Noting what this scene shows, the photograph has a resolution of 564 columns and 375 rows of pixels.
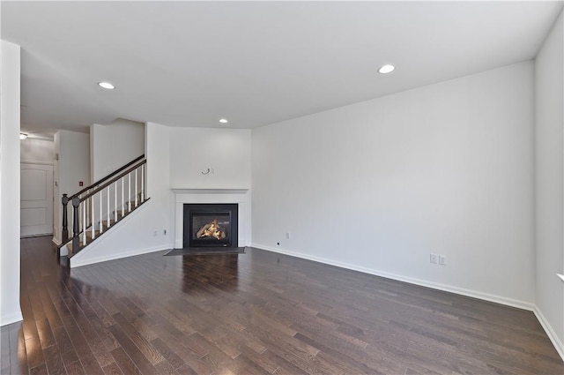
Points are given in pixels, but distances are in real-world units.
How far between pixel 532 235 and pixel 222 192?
15.5 ft

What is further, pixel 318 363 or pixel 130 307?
pixel 130 307

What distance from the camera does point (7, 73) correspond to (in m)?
2.16

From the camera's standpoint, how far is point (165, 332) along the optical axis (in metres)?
2.07

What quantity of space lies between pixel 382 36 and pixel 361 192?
7.04 feet

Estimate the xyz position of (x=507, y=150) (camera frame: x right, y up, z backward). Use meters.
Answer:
(2.44, 0.40, -2.56)

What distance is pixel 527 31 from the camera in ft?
6.54

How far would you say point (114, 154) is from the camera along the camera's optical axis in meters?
5.29

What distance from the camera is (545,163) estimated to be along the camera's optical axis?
214cm

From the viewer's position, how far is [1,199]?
212 centimetres

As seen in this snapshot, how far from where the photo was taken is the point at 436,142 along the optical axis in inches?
118

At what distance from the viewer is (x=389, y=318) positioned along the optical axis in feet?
7.59

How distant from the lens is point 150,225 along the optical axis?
4742 millimetres

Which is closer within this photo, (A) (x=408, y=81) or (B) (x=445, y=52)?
(B) (x=445, y=52)

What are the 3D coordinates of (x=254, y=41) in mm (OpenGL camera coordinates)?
(-245, 1284, -2086)

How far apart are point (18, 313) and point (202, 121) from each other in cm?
359

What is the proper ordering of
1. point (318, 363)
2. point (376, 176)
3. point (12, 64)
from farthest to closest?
point (376, 176) → point (12, 64) → point (318, 363)

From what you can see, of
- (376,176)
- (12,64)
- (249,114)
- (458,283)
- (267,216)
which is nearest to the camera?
(12,64)

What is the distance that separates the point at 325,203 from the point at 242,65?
249 centimetres

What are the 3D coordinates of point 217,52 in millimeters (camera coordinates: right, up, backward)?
(-616, 1283, -2248)

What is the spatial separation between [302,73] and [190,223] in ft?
12.5

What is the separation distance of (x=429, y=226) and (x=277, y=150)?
293 cm
